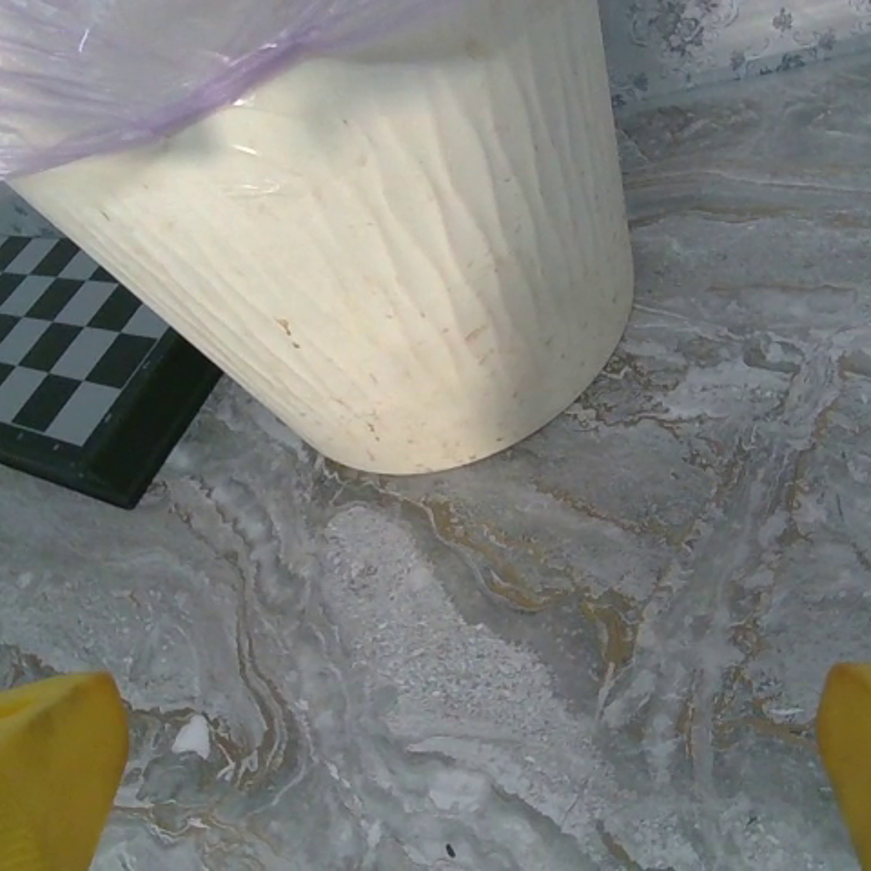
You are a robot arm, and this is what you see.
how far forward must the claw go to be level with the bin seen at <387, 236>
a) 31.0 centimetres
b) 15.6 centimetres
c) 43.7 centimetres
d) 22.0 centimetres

b)

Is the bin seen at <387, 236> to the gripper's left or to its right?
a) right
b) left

b)

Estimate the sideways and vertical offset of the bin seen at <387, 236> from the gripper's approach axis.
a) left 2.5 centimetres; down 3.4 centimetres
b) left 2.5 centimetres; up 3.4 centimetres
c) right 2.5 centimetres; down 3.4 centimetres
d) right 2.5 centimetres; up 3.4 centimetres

b)

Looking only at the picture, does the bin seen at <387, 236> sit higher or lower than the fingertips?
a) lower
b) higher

b)

